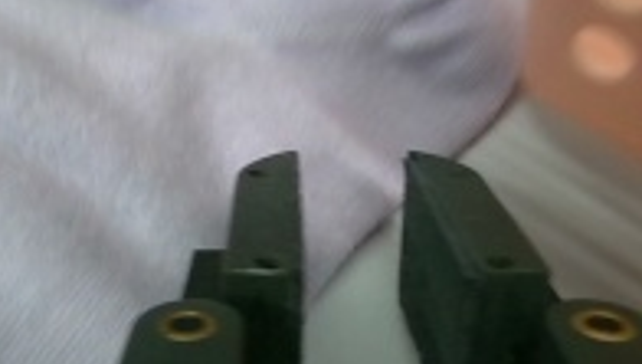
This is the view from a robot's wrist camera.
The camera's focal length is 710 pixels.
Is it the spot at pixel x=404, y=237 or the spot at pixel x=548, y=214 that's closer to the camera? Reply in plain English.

For the spot at pixel x=404, y=237 versus the spot at pixel x=548, y=214, closer to the camera is the spot at pixel x=404, y=237.

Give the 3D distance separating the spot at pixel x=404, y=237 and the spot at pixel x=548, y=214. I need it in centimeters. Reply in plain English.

The distance separating the spot at pixel x=404, y=237 and the spot at pixel x=548, y=214 is roughly 3.5 centimeters.

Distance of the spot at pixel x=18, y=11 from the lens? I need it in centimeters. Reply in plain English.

From the lens, the spot at pixel x=18, y=11 is about 9.9 centimeters away.

